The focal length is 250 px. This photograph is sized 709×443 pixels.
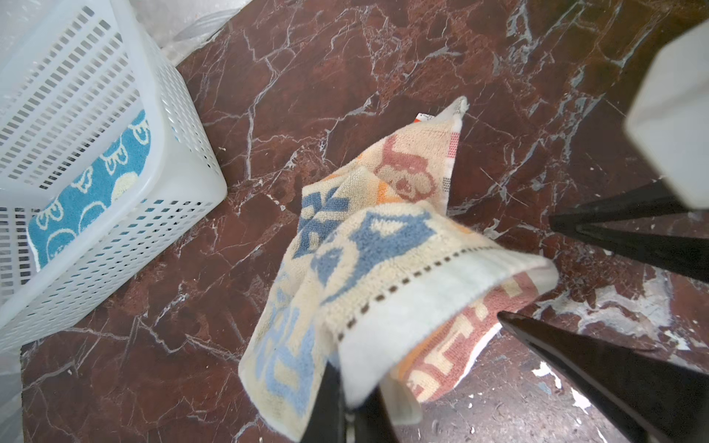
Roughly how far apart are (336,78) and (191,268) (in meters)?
0.25

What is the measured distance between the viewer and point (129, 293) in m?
0.30

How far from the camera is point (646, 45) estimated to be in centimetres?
18.2

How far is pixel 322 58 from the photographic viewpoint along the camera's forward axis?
270mm

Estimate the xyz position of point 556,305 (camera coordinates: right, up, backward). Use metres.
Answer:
(0.142, -0.055, -0.173)

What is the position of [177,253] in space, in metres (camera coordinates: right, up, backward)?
(-0.204, -0.036, -0.288)

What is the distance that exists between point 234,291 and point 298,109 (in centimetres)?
19.1

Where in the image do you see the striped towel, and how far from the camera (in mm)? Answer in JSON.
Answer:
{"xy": [383, 246], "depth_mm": 89}

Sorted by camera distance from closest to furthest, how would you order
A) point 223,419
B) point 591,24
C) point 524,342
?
point 524,342 < point 591,24 < point 223,419

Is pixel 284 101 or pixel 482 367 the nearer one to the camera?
pixel 482 367

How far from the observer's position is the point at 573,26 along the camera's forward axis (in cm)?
19.9

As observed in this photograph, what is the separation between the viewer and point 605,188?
176 mm

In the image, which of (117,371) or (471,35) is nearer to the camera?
(471,35)

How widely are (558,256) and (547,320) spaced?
0.142 ft

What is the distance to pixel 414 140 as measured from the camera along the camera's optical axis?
192 mm

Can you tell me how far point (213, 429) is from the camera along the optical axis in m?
0.24

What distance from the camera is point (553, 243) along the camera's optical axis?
18.0 cm

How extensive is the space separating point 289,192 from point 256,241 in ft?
0.19
